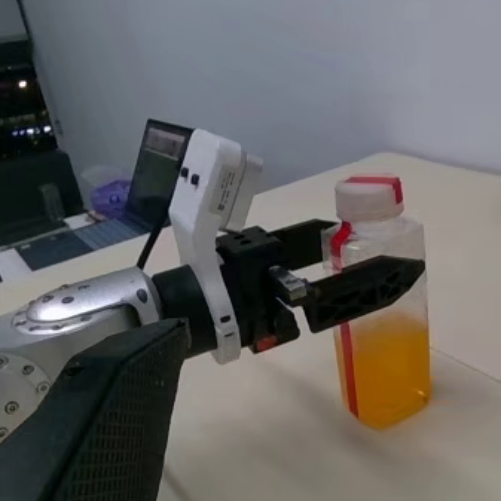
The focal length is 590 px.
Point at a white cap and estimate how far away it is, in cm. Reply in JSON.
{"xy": [372, 198], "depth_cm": 31.1}
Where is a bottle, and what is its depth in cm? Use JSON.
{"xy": [382, 348], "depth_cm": 35.7}
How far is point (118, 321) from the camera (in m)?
0.274
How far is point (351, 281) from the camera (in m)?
0.303
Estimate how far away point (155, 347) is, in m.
0.087
